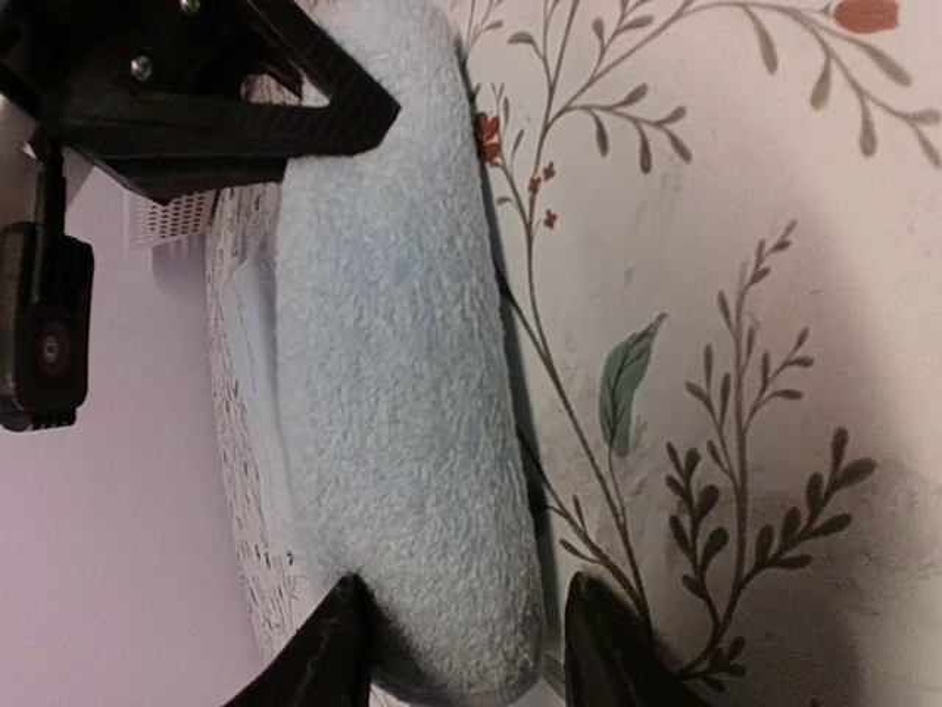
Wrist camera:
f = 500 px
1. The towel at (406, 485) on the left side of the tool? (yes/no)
yes
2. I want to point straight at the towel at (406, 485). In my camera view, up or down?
up
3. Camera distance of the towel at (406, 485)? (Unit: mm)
about 89 mm
